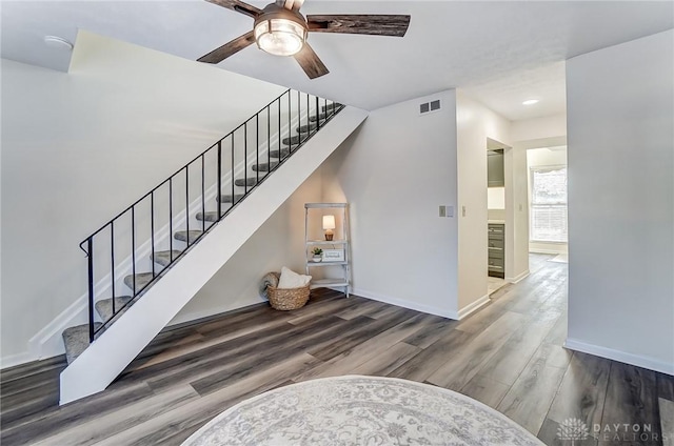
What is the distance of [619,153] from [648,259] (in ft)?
2.78

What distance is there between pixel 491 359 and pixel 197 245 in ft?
8.65

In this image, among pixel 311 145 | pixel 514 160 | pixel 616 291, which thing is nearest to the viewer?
pixel 616 291

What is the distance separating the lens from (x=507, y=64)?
2.71m

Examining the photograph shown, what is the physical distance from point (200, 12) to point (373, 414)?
2.68 metres

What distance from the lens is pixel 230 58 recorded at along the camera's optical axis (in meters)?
2.53

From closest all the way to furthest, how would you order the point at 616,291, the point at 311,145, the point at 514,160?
the point at 616,291
the point at 311,145
the point at 514,160

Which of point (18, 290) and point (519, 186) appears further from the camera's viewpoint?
point (519, 186)

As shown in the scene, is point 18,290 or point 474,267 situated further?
point 474,267

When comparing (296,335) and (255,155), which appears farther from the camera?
(255,155)

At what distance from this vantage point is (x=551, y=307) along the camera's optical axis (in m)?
3.70

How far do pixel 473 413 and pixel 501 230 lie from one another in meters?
4.16

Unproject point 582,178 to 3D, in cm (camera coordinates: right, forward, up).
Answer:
(209, 258, 38)

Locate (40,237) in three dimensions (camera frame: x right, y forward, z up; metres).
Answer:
(-2.55, 2.61, -0.12)

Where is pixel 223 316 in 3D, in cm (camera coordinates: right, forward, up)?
(-134, 359, -110)

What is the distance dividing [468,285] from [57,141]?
14.1 ft

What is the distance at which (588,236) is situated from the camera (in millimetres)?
2555

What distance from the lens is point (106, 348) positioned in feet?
7.06

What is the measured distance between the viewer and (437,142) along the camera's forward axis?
3398 mm

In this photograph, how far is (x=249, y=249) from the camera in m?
3.91

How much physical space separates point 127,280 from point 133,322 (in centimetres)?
71

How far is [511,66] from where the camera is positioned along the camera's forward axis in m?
2.75

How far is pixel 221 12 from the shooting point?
1896 millimetres
